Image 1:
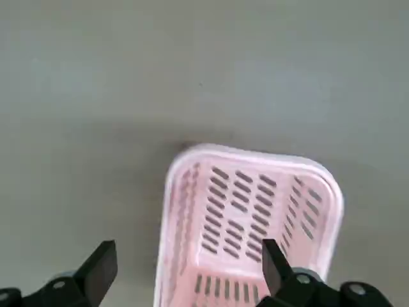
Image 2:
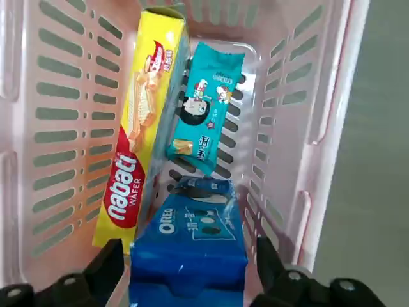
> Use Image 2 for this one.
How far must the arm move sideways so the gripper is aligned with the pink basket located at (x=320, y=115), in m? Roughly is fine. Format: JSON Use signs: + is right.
{"right_m": 0.07}
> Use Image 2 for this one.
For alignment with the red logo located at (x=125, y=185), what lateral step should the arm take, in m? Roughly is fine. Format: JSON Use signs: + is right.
{"right_m": -0.06}
